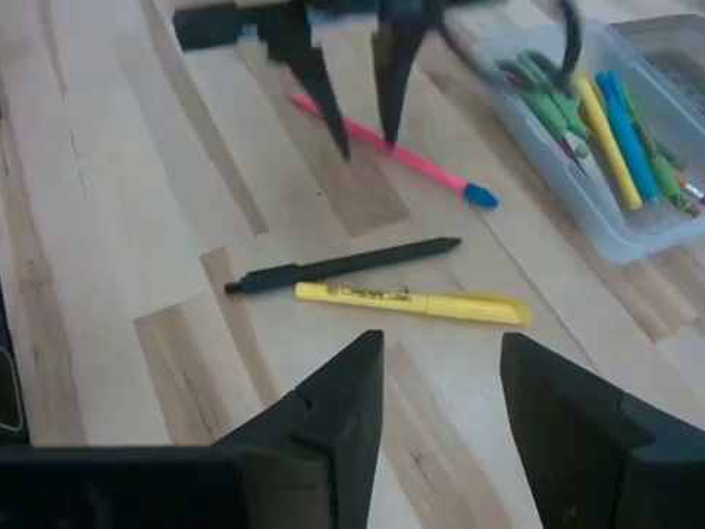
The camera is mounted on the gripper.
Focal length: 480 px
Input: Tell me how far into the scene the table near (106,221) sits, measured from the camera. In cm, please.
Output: Depth: 30.2 cm.
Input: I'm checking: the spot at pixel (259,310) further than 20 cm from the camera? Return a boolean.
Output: True
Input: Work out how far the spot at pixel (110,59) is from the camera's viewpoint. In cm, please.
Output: Its depth is about 38.5 cm.
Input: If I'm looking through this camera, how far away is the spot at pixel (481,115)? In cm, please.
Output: It's about 37.8 cm away.
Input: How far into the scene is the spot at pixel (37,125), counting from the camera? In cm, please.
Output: I'd say 34.3 cm.
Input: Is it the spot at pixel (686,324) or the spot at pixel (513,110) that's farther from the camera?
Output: It's the spot at pixel (513,110).
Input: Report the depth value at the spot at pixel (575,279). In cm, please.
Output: The camera is 29.6 cm from the spot at pixel (575,279).
